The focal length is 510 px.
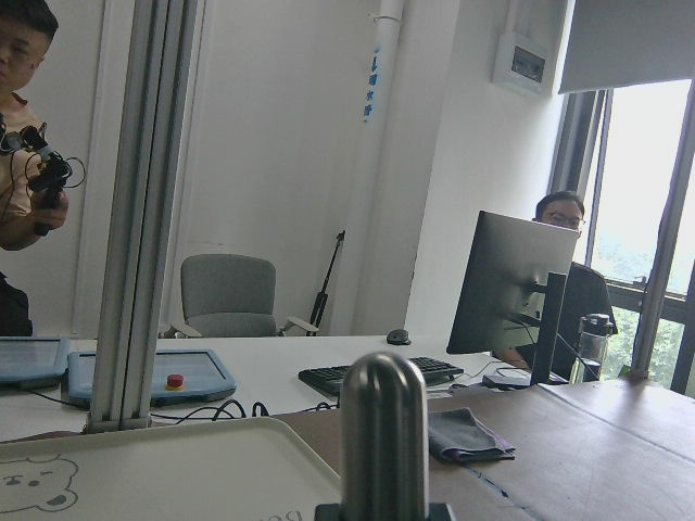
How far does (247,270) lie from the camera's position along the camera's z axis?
221.4cm

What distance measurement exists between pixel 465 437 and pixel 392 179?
6.534 feet

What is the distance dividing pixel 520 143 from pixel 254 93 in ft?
4.718

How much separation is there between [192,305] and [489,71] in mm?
1791

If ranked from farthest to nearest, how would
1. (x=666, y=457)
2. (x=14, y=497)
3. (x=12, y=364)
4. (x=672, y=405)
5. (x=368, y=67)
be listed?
(x=368, y=67), (x=672, y=405), (x=12, y=364), (x=666, y=457), (x=14, y=497)

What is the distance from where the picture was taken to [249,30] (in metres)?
2.553

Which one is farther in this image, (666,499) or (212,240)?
(212,240)

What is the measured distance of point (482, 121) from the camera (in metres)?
2.525

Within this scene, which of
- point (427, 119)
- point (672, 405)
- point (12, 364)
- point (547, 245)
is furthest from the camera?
point (427, 119)

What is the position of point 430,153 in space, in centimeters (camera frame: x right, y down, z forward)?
(39.2, -52.3, 240.1)

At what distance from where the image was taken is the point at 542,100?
9.041 feet

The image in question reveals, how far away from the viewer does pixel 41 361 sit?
971mm

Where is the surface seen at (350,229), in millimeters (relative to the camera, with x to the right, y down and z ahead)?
(11, -183, 2727)

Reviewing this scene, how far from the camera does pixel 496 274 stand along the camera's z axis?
3.725 feet

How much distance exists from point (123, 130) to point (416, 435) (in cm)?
53.1

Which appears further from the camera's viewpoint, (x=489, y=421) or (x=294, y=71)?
(x=294, y=71)

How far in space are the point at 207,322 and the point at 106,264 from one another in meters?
1.559

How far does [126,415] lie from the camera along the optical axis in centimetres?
59.2

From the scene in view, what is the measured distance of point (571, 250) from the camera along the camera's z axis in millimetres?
1395

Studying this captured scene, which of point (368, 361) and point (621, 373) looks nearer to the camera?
point (368, 361)

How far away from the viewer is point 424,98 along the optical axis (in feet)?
8.035

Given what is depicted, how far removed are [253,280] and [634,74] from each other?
2.082m

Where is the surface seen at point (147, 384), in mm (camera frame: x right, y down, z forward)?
(-238, 144, 598)
